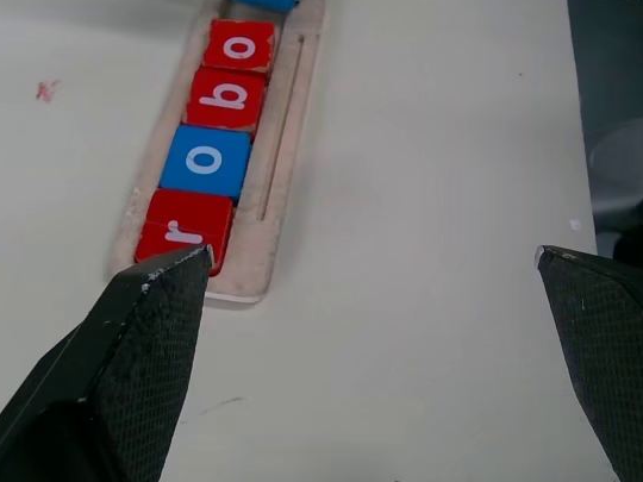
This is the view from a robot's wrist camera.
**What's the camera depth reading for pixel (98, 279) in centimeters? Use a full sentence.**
From the lens, pixel (98, 279) is about 17.3 centimeters away.

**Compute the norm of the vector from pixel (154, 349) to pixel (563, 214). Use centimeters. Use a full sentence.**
The vector from pixel (154, 349) to pixel (563, 214) has a length of 18.9 centimeters.

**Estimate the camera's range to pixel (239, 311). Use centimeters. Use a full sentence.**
The distance from the camera to pixel (239, 311) is 17.4 centimeters.

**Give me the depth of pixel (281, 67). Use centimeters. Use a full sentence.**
Pixel (281, 67) is at a depth of 21.6 centimeters.

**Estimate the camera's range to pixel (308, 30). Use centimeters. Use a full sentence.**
By my estimate, pixel (308, 30) is 22.9 centimeters from the camera.

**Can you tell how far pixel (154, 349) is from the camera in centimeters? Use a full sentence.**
The camera depth at pixel (154, 349) is 7.3 centimeters.

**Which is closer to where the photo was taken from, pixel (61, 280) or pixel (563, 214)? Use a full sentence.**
When pixel (61, 280) and pixel (563, 214) are compared by distance to the camera, the closer is pixel (61, 280).

